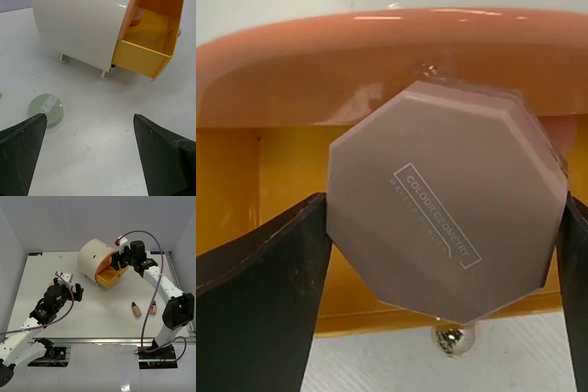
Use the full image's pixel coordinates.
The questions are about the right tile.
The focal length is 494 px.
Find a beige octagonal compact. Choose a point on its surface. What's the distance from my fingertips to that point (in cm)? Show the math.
Where the fingertips would meet: pixel (444, 207), depth ≈ 14.9 cm
Beige octagonal compact: pixel (441, 189), depth ≈ 13.0 cm
Ahead = object depth − fingertip depth = 13.0 − 14.9 = -1.9 cm
Right of the fingertips ≈ 0.0 cm
Down from the fingertips ≈ -0.7 cm
Total distance = √(ahead² + right² + down²) = √((-1.9)² + 0.0² + (-0.7)²) = 2.0 cm
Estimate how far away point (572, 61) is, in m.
0.163
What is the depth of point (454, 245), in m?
0.136
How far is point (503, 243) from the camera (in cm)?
13.4
